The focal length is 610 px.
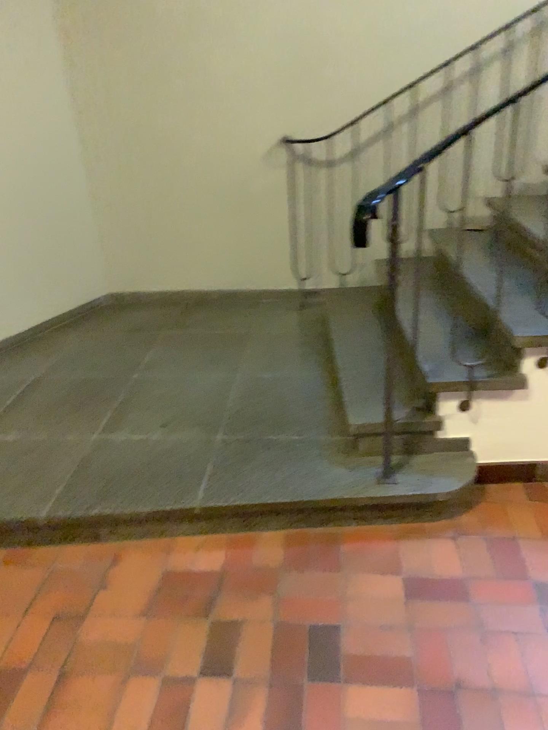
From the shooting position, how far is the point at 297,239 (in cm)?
396

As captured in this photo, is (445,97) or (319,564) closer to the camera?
(319,564)

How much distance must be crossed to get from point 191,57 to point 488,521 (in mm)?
2986

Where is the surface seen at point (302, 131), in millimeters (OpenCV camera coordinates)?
(180, -1363, 3670)

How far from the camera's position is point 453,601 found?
1.91m

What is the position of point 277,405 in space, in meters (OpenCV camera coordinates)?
(0.02, 0.22, 2.80)

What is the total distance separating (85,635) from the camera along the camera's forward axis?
6.17 ft

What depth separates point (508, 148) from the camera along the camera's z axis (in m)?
3.59

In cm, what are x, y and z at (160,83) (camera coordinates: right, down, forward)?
(-67, -164, 363)

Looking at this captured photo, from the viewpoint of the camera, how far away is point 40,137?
11.7 ft

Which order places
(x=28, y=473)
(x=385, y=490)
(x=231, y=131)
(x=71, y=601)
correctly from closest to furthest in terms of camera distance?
(x=71, y=601)
(x=385, y=490)
(x=28, y=473)
(x=231, y=131)

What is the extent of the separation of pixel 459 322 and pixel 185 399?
1301mm

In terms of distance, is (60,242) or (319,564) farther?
(60,242)

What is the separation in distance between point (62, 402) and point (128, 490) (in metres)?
0.85

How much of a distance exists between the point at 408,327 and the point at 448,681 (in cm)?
106

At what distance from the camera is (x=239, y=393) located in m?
2.92

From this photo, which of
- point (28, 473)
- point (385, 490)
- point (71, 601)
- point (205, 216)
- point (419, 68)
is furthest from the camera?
point (205, 216)

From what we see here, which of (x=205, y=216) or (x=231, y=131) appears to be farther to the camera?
(x=205, y=216)

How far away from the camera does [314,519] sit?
7.41 ft

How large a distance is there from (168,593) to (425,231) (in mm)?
2643

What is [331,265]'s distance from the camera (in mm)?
4008

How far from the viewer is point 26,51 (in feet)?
11.2

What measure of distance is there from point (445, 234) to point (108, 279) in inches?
88.1
